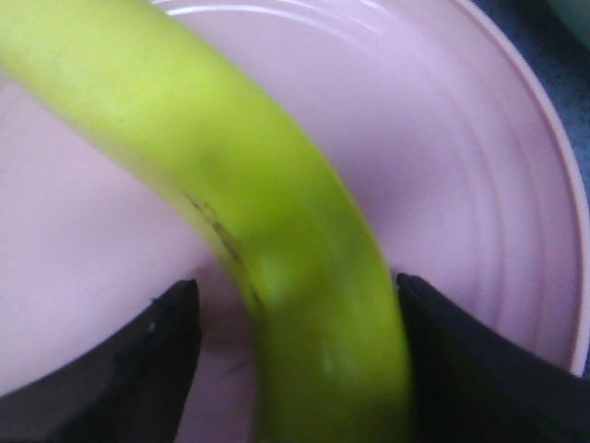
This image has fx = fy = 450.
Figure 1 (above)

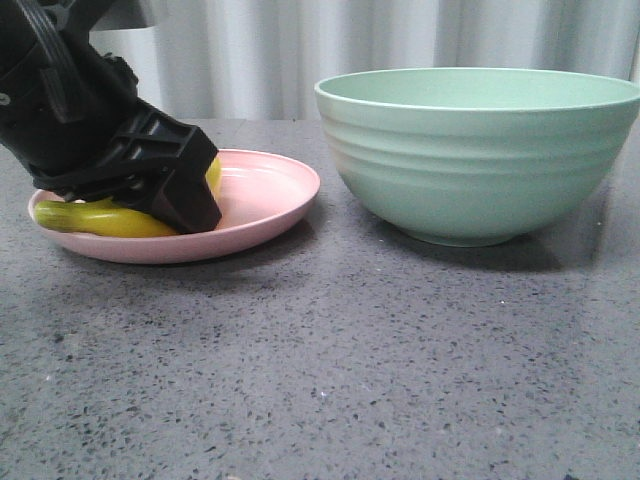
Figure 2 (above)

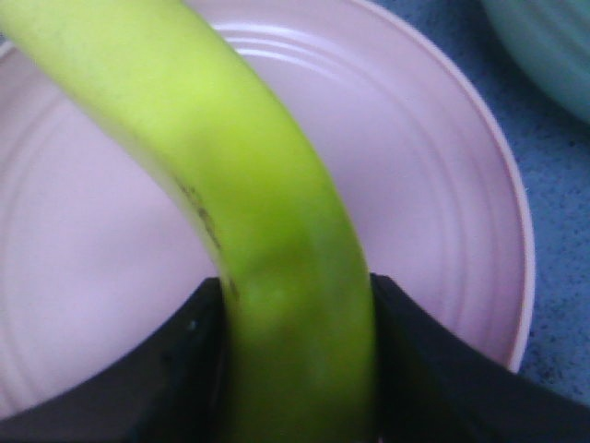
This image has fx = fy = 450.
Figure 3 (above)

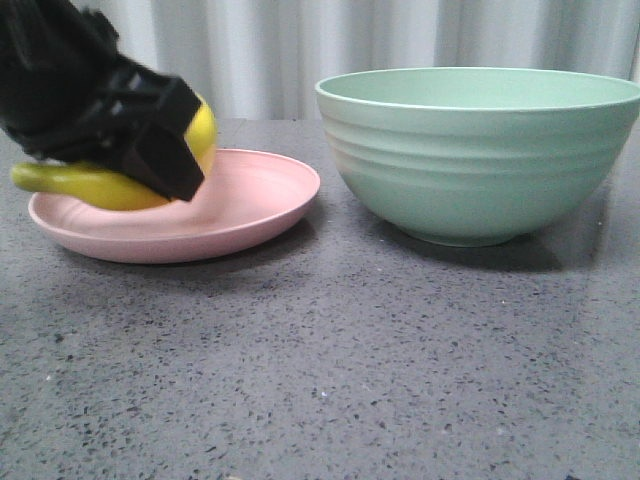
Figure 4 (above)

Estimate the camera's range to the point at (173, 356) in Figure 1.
about 9.1 centimeters
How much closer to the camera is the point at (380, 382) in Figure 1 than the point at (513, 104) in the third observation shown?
9.8 centimeters
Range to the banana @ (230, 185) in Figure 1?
about 10.0 centimeters
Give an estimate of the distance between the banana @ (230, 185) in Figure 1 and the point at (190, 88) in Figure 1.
about 2.3 centimeters
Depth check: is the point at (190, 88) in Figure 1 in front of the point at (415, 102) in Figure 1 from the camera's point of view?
yep
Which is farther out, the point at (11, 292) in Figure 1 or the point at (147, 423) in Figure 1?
the point at (11, 292) in Figure 1
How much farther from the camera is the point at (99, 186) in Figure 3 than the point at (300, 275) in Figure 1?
7.2 centimeters
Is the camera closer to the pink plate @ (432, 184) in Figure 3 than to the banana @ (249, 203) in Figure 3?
nope
